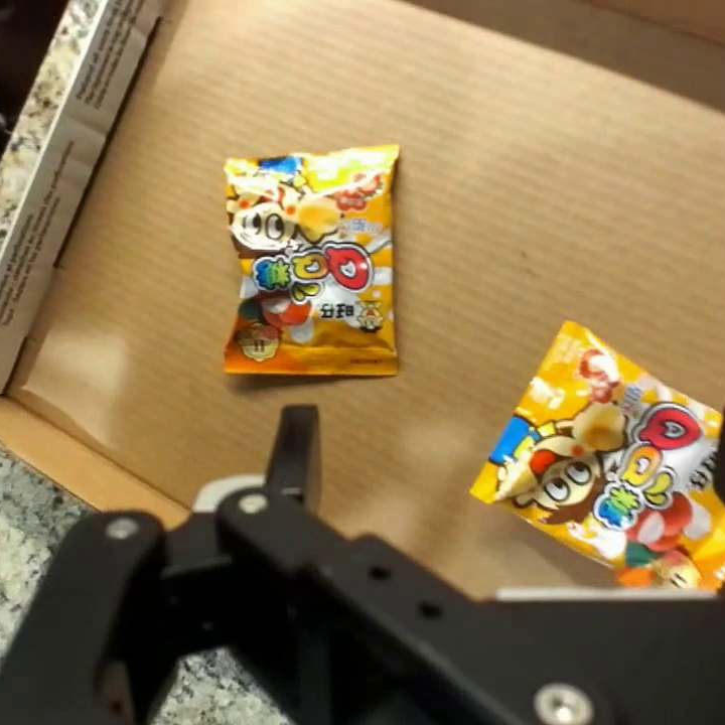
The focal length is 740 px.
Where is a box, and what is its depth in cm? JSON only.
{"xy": [689, 162], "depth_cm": 32.9}
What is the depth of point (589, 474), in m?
0.322
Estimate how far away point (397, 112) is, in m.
0.370
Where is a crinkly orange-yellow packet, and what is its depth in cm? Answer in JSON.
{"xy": [599, 469], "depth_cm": 32.1}
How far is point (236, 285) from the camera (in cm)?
39.4
